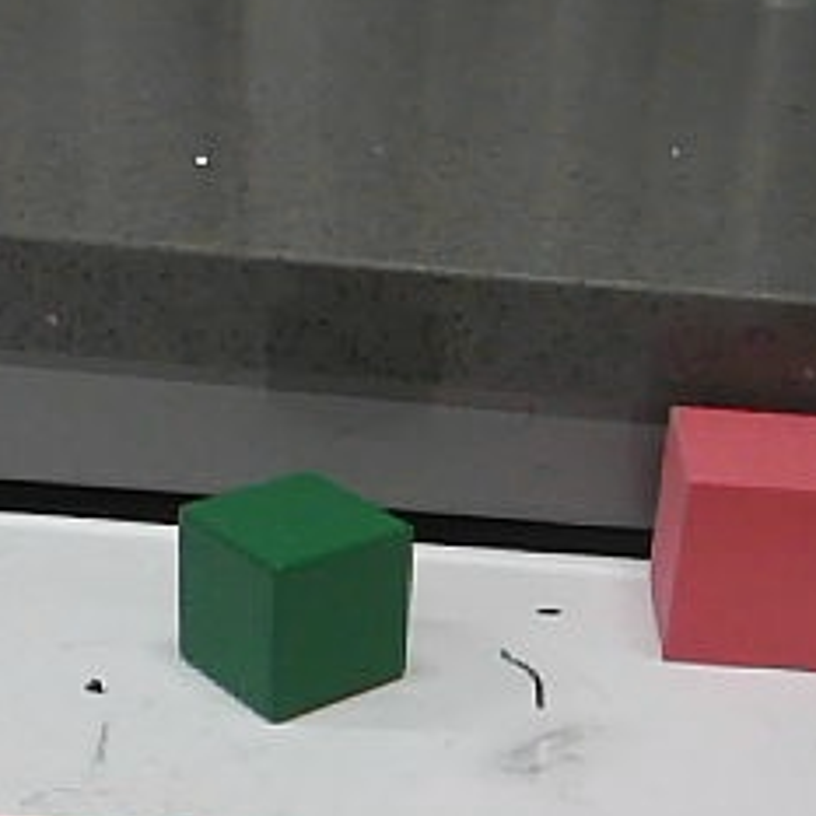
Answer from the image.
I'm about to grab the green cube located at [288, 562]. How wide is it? 2.5 inches
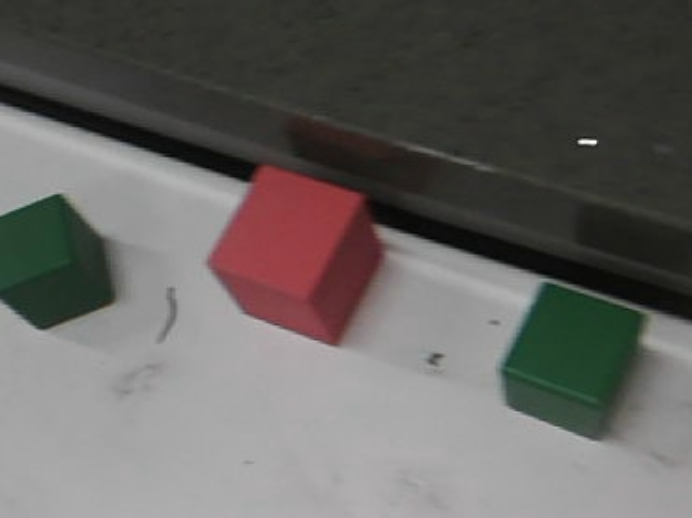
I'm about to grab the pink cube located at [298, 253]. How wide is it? 3.1 inches
